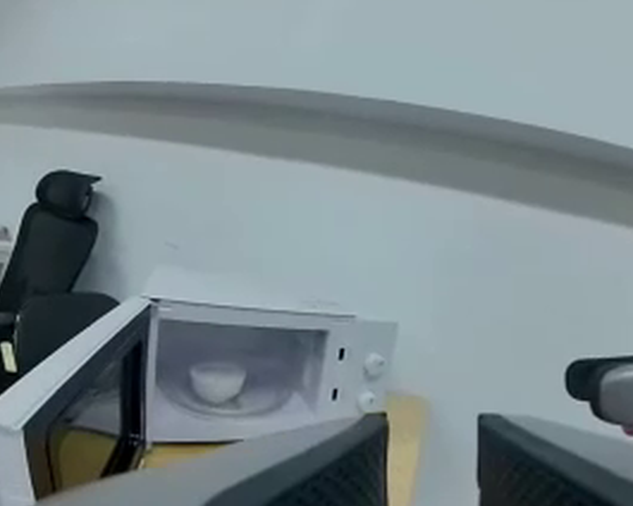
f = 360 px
(1) Give me the depth of the bowl at (220, 387). Tell me briefly.
Solution: About 671 mm from the camera.
(2) Judging from the image, how far is the point at (228, 163) from the bowl at (220, 387)? Tell me briefly.
Solution: About 782 mm.
(3) Work out which of the point at (115, 144) and the point at (371, 213) is closer to the camera. Tell me briefly.
Solution: Should be the point at (371, 213).
